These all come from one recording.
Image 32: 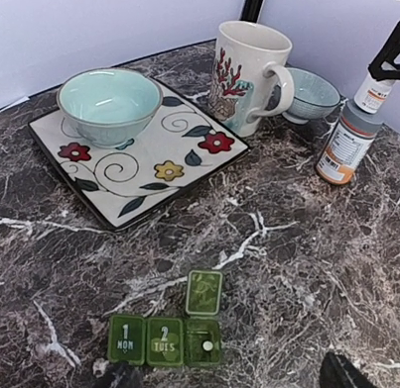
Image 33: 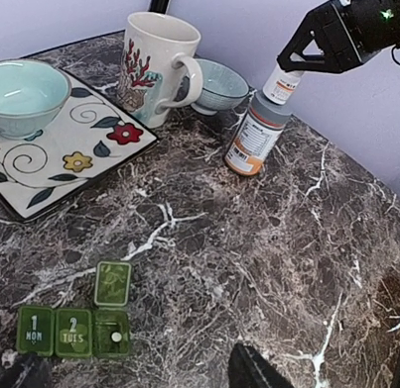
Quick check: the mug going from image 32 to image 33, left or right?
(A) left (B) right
A
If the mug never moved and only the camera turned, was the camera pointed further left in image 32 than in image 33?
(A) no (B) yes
B
